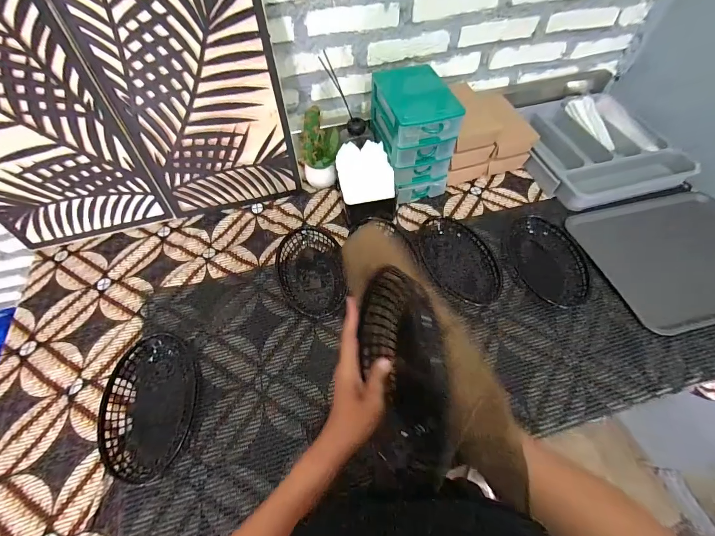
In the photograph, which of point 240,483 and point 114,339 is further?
point 114,339

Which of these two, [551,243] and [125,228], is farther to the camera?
[125,228]

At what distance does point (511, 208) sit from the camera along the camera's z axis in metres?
0.740

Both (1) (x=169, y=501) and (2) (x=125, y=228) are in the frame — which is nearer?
(1) (x=169, y=501)

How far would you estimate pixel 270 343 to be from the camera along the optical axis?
1.862 feet

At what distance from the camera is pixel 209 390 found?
51.7 centimetres

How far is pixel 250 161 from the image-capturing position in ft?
2.277

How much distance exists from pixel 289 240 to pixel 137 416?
39.0cm

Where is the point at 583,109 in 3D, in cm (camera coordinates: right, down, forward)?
(57.3, -40.1, 80.6)

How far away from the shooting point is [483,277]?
0.625 metres

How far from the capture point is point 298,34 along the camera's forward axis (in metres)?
0.627

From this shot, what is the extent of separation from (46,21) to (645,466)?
190.7 cm

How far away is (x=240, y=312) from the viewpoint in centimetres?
60.2

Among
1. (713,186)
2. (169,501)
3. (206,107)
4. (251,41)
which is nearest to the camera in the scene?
(169,501)

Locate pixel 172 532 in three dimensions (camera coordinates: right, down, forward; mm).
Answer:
(-247, 353, 423)

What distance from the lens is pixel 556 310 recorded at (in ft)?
1.921

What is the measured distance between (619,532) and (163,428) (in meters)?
0.559

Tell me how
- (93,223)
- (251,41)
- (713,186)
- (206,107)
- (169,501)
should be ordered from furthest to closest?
(713,186)
(93,223)
(206,107)
(251,41)
(169,501)

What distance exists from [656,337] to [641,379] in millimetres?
84

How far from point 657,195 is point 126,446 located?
45.75 inches

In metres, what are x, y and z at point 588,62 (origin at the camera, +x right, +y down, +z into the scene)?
(0.611, -0.543, 0.841)

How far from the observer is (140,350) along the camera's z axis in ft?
1.737

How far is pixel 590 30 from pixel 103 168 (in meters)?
1.141
